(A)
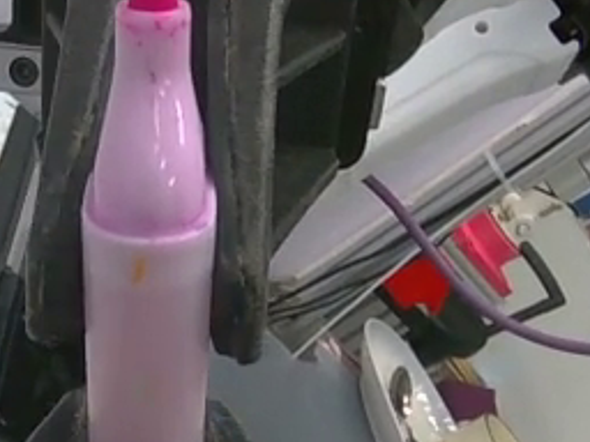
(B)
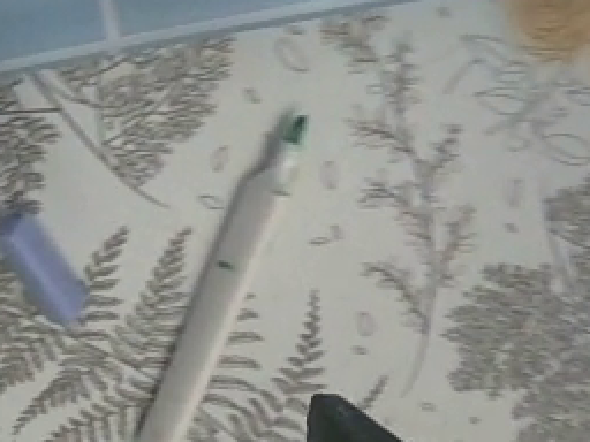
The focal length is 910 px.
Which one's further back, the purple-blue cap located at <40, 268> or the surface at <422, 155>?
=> the surface at <422, 155>
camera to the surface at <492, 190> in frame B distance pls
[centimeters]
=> approximately 28 cm
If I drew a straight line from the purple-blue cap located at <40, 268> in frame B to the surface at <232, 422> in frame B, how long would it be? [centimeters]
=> approximately 9 cm
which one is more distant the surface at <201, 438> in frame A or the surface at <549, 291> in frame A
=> the surface at <549, 291> in frame A
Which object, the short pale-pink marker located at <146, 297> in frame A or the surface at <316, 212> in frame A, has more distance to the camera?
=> the surface at <316, 212> in frame A
